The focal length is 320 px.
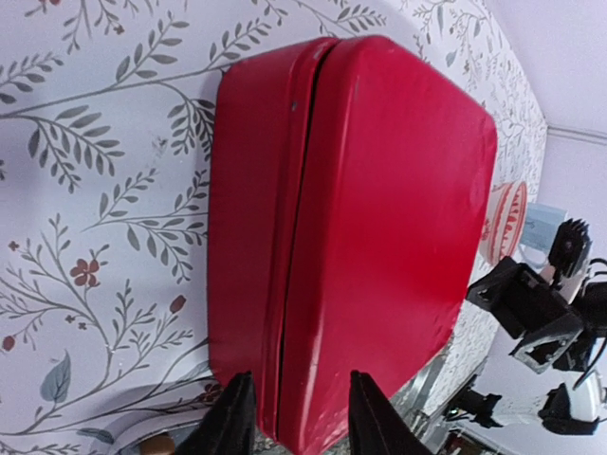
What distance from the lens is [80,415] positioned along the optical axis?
4.65 inches

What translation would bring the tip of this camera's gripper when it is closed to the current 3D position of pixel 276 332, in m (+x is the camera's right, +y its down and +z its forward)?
(-0.009, -0.011, 0.022)

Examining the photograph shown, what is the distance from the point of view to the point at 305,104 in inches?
3.73

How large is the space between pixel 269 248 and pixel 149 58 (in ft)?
0.29

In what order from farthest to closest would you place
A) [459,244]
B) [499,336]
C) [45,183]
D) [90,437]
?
[499,336] → [459,244] → [90,437] → [45,183]

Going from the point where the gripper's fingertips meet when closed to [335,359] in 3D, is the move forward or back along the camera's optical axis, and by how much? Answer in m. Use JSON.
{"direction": "forward", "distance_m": 0.026}

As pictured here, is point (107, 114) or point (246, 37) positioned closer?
point (107, 114)

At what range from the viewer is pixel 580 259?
22.2 centimetres

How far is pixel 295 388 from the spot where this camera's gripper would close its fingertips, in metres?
0.02

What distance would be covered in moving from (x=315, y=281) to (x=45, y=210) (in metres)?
0.10

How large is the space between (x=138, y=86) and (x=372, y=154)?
0.09 m

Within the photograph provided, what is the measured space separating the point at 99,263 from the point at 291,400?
9.7 centimetres

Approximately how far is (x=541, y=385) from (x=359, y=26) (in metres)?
1.10

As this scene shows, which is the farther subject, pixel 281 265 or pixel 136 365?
pixel 136 365

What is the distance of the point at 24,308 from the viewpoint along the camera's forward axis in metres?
0.10

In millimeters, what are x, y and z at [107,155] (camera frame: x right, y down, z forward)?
(-75, -26, 108)

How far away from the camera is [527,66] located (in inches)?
17.54

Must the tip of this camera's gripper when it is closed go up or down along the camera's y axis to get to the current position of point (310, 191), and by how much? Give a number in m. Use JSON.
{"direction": "up", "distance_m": 0.061}

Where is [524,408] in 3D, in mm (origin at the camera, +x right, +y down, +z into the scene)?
(491, 407, 513)

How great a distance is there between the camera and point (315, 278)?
0.10 metres

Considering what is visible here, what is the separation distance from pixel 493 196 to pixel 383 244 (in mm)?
270

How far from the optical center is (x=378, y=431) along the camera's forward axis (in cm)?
6.2

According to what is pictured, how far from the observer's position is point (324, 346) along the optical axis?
11.2cm

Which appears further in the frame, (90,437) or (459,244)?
(459,244)

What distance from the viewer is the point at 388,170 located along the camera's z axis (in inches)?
4.42

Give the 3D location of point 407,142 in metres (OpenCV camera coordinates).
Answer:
(0.041, -0.031, 0.118)

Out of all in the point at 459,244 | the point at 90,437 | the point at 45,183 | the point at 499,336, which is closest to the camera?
the point at 45,183
